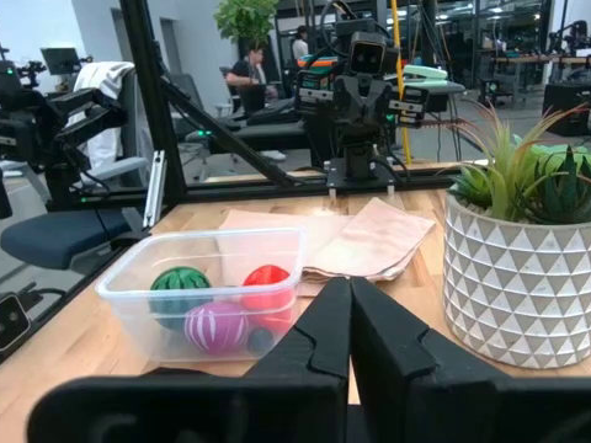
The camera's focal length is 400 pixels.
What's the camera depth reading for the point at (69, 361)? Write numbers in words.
thirty-eight centimetres
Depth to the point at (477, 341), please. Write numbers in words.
thirty-two centimetres
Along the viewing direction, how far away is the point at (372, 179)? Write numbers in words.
seventy-four centimetres
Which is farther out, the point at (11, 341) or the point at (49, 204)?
the point at (49, 204)
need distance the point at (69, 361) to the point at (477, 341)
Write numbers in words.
thirty-seven centimetres
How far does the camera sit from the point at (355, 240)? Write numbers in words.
fifty-four centimetres
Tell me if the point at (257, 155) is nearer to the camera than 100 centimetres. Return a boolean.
true
